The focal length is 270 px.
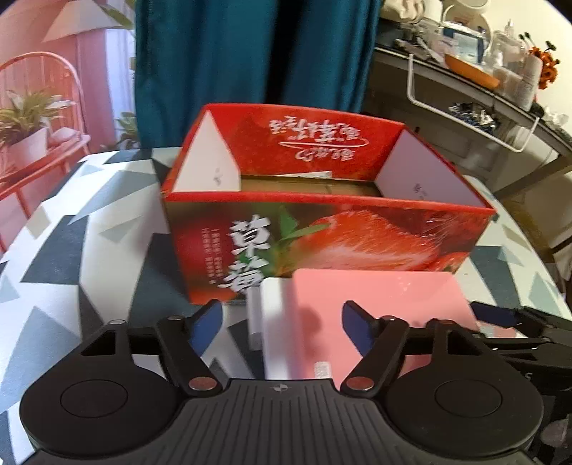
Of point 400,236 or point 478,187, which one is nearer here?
point 400,236

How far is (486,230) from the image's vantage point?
401mm

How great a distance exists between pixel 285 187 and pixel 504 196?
96.2cm

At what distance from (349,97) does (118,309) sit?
1.857ft

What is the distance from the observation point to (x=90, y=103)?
60.2cm

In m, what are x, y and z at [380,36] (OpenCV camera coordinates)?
(0.253, -0.522, 0.495)

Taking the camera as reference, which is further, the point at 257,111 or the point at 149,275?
the point at 257,111

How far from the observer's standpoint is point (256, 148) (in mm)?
371

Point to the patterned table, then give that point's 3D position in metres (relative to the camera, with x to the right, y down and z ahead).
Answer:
(72, 250), at (-0.276, 0.012, 0.273)

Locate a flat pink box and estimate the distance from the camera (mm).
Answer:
(375, 297), 197 mm

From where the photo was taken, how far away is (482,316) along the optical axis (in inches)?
7.75

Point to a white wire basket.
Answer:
(464,114)

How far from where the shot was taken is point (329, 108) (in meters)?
0.48

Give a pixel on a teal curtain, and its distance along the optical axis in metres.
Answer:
(250, 53), 0.369 metres

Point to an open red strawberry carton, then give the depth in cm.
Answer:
(321, 243), 20.5 cm

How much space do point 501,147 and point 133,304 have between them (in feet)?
4.41

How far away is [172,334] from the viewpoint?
0.08 metres

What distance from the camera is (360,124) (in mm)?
357

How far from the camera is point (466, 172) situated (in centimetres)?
98.5

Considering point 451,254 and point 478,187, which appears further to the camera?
point 478,187

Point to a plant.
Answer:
(32,118)

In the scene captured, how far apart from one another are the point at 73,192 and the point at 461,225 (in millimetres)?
564

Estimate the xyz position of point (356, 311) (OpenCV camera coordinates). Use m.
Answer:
(0.037, 0.034, 0.123)
